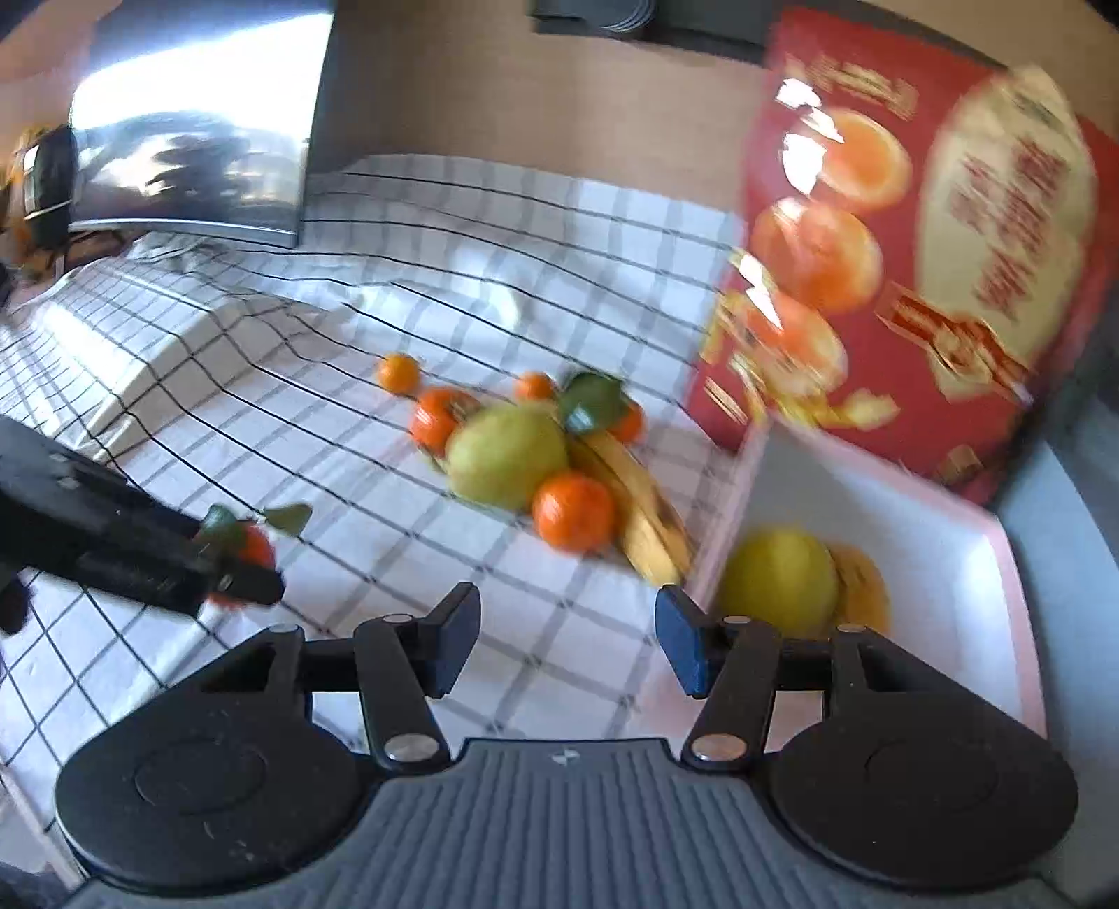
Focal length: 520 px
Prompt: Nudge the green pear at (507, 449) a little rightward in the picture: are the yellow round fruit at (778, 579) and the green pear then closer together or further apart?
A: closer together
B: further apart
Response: A

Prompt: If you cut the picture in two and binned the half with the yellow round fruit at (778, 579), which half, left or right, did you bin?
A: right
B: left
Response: A

